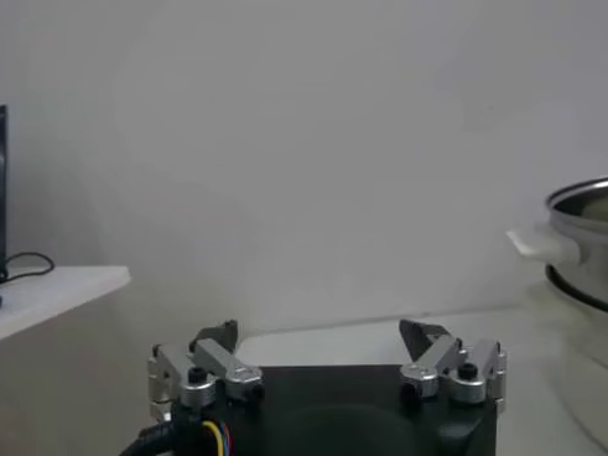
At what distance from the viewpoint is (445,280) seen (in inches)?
26.98

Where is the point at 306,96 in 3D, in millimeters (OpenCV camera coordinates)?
(3, -211, 659)

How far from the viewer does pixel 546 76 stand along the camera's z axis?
1.979 ft

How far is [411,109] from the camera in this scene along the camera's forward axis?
2.100ft

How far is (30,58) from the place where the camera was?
0.72 m

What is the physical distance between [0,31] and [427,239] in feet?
2.73

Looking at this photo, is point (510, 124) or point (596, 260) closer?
point (596, 260)

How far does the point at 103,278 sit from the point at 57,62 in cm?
47.0

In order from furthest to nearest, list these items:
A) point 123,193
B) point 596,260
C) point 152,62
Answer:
point 123,193
point 152,62
point 596,260

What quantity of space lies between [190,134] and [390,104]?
0.34 m

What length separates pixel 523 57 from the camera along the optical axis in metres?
0.60

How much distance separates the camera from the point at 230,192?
2.327 feet

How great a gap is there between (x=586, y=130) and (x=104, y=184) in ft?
2.61

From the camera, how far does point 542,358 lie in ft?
1.68

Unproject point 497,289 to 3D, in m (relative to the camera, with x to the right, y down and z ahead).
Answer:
(0.317, 0.101, 0.674)

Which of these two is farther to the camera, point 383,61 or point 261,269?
point 261,269

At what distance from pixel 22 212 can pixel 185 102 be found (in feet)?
1.31

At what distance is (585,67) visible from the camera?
0.59 meters

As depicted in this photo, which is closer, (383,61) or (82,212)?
(383,61)

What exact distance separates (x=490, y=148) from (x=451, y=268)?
0.20 meters

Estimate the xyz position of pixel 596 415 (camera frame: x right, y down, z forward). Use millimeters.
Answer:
(252, 162, 353)

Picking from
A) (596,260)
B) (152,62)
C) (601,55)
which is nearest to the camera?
(596,260)

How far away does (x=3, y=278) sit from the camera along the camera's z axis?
1.713 feet
